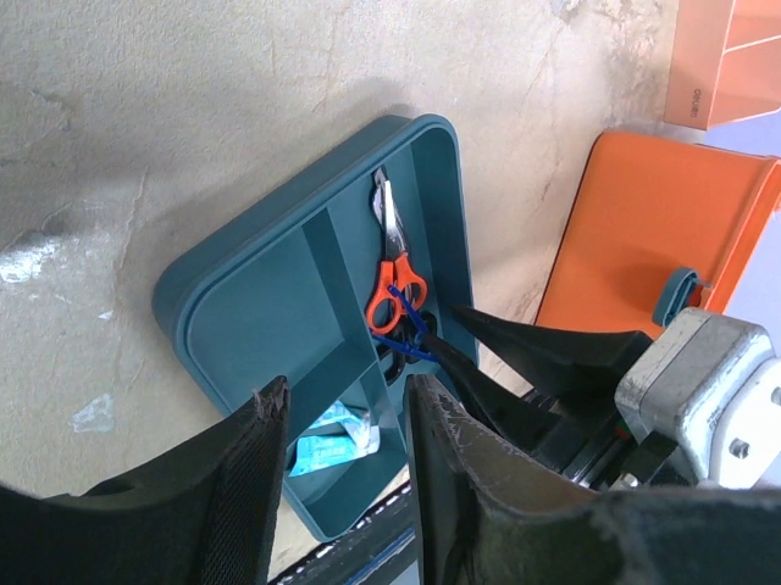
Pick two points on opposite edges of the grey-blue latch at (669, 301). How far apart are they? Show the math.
Physical size ≈ 4.7 cm
Endpoints: (654, 321), (695, 270)
Apparent size = √((695 − 654)² + (321 − 270)²) = 65 px
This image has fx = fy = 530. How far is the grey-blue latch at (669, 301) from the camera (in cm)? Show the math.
Depth = focal length × physical size ÷ apparent size = 530 × 4.7 ÷ 65 = 38.3 cm
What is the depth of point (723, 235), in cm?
37.4
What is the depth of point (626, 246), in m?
0.422
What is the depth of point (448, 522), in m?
0.082
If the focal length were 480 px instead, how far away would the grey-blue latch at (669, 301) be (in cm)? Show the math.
Depth = focal length × physical size ÷ apparent size = 480 × 4.7 ÷ 65 = 34.7 cm
